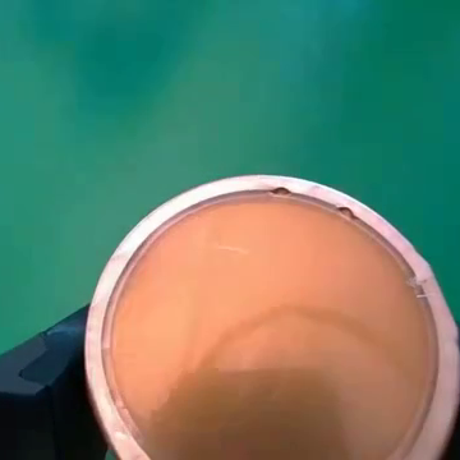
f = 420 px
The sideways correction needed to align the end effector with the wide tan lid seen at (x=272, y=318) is 0.4 cm to the right.
